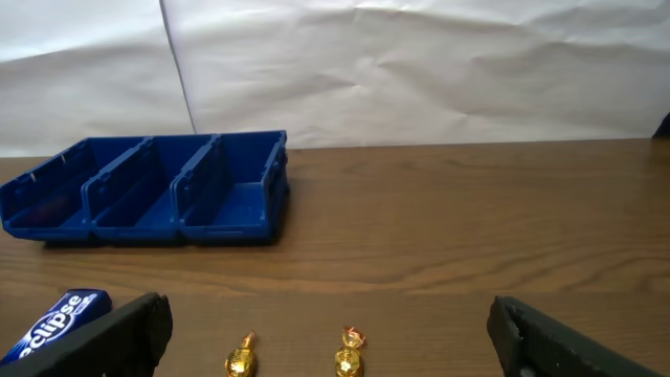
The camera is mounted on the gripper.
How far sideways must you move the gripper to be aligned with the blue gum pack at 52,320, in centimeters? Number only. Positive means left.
22.9

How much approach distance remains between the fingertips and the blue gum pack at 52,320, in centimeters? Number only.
11.5

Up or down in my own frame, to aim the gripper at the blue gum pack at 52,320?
down

